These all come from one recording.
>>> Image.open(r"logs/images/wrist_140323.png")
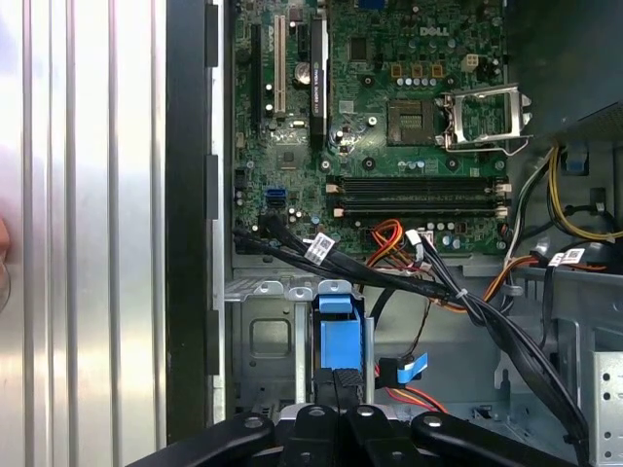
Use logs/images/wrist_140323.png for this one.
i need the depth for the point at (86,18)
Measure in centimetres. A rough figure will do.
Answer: I'd estimate 36 cm.
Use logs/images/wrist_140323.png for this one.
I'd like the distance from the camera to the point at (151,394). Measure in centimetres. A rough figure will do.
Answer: Depth: 36 cm.
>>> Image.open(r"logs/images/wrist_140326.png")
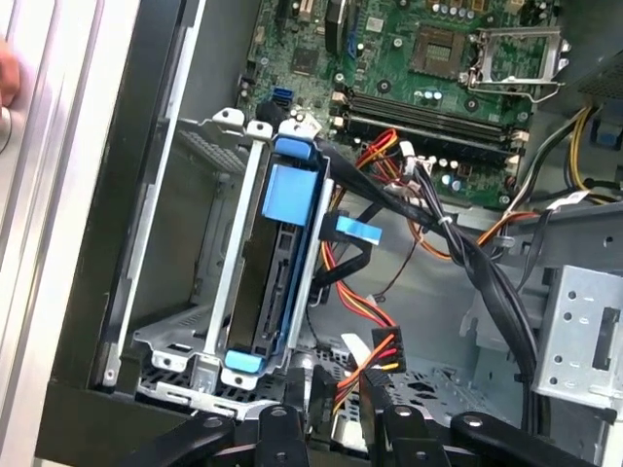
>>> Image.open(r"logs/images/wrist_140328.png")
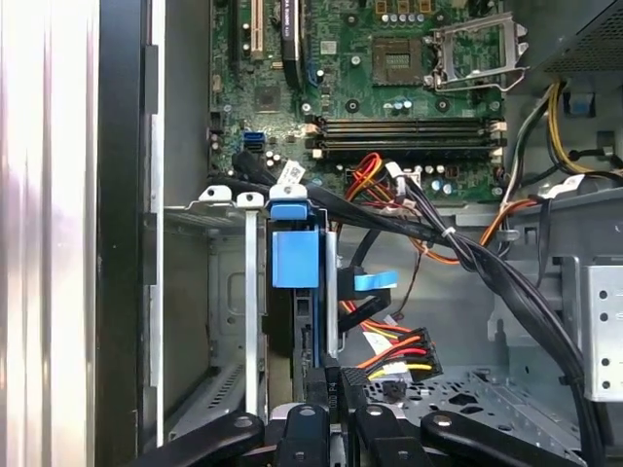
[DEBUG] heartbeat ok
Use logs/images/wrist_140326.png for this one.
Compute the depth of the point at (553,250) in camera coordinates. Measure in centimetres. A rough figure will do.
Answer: Its depth is about 25 cm.
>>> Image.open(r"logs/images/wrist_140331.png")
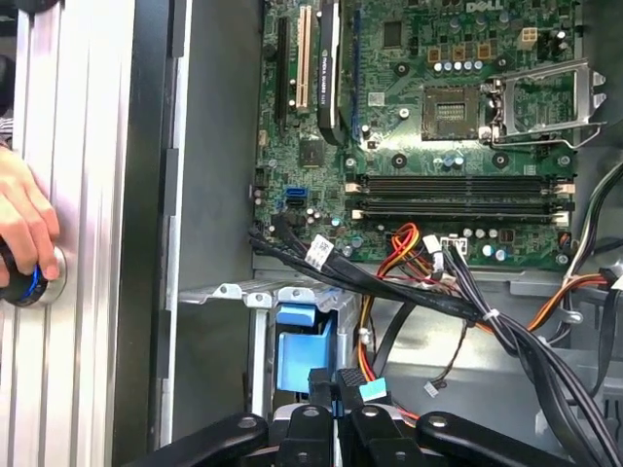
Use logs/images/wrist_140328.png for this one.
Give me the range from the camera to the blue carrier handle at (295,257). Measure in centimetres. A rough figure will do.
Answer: Roughly 18 cm from the viewpoint.
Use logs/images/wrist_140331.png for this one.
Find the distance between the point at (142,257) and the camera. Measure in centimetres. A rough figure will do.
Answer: 18 cm, roughly.
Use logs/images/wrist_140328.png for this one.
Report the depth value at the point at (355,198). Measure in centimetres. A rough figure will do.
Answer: I'd say 27 cm.
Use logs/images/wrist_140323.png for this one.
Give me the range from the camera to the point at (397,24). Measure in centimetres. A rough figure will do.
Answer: Its depth is about 35 cm.
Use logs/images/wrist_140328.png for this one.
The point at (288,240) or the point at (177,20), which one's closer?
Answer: It's the point at (288,240).
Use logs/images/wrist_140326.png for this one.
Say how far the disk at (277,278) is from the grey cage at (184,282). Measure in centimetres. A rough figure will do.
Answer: It comes to 14 cm.
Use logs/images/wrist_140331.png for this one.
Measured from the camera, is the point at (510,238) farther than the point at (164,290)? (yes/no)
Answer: yes
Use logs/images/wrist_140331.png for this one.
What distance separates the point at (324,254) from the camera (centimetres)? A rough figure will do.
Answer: 24 cm, roughly.
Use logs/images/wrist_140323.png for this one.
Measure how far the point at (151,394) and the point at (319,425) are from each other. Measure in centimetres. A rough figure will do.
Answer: Roughly 31 cm in a straight line.
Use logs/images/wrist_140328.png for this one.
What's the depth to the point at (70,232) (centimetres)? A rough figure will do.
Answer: Approximately 35 cm.
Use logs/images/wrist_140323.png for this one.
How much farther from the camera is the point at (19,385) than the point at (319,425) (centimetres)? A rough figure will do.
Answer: Around 25 cm deeper.
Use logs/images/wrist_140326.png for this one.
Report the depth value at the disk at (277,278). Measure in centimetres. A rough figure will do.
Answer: The depth is 19 cm.
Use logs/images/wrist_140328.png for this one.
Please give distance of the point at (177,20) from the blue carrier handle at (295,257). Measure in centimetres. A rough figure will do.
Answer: approx 19 cm
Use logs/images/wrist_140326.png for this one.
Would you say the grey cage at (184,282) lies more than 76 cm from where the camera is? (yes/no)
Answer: no
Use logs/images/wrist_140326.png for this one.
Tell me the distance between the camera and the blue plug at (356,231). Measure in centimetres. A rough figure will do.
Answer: 17 cm, roughly.
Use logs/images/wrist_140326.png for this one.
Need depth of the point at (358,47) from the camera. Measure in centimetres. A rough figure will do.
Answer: Estimated at 32 cm.
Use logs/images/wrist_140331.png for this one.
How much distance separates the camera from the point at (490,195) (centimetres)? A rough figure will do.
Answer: Around 28 cm.
